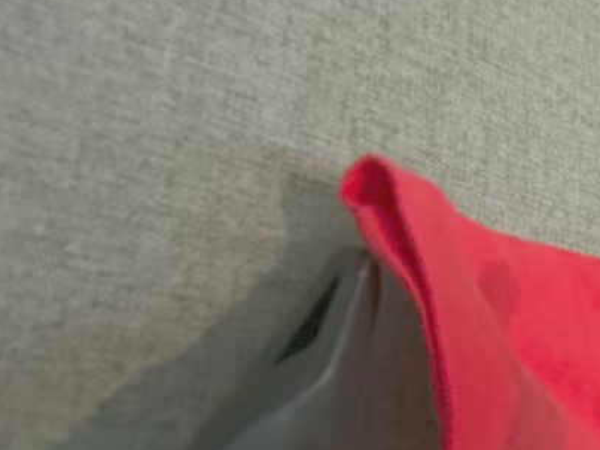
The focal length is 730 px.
Q: need distance the surface at (509, 307) to the surface at (97, 225)
A: 4.4 cm
B: 6.4 cm
A: B
Q: Does the surface at (509, 307) sit beyond the 27 cm mark from the camera?
A: Yes
B: No
A: B
Q: Find the depth of the surface at (518, 350).
A: 4.6 cm
B: 11.9 cm
C: 2.9 cm
D: 7.4 cm
A: B
Q: What is the distance between the surface at (334, 133) and the surface at (518, 350), measured point to point?
A: 4.8 cm
B: 2.5 cm
A: A
Q: What depth would a depth sensor at the camera report for the surface at (338, 367)?
A: 13.7 cm
B: 8.5 cm
A: B
